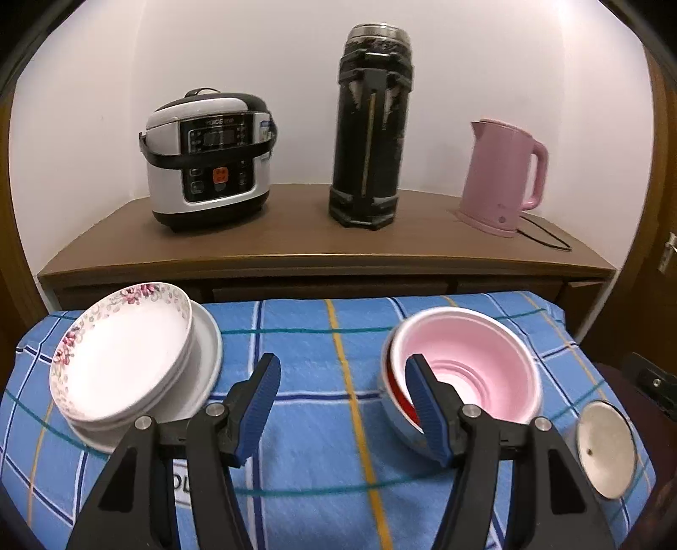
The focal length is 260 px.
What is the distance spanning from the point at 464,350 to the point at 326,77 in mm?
639

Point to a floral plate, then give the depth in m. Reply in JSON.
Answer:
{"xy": [123, 356], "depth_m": 0.191}

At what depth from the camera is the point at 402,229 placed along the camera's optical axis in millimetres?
394

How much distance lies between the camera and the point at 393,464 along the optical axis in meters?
0.15

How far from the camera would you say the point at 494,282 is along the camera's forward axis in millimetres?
373

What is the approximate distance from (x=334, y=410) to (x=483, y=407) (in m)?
0.12

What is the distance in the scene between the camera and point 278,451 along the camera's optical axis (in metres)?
0.15

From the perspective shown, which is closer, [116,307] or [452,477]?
[452,477]

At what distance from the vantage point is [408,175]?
2.126 ft

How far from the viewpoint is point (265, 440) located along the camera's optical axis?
0.525 feet

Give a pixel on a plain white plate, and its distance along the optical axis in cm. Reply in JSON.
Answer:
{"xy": [207, 339], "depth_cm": 23.1}

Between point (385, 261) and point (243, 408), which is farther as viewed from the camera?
point (385, 261)

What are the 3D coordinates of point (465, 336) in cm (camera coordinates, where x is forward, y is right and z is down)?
(20.1, 10.6, 3.8)

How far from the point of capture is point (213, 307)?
276mm

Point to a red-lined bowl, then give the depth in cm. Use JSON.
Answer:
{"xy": [398, 402], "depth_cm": 13.8}

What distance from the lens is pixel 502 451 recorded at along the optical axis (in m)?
0.06

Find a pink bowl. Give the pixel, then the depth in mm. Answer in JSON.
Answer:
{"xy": [466, 364], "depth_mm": 204}

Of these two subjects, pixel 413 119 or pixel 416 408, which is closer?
pixel 416 408

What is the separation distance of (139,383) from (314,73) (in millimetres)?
678

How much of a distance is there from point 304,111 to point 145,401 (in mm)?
640

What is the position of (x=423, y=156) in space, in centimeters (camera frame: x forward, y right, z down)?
(61.9, 22.8, -37.1)
